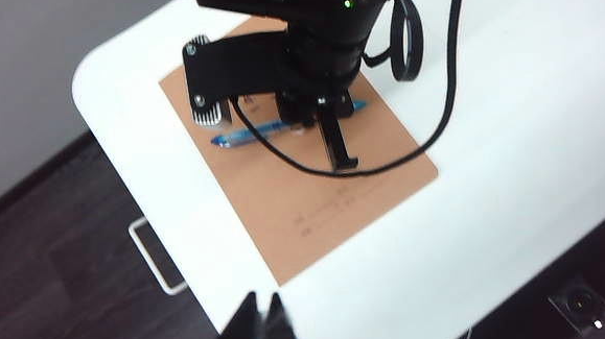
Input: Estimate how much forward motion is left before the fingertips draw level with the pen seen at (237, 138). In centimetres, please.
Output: 34
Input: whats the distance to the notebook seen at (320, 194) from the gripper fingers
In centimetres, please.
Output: 36
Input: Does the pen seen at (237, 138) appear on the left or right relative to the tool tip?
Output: left
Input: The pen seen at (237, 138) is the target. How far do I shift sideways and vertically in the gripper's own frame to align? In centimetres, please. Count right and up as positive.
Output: (-6, -16)
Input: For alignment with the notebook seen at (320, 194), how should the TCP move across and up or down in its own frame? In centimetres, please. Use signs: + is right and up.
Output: (2, -20)
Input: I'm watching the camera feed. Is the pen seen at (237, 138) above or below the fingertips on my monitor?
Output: above
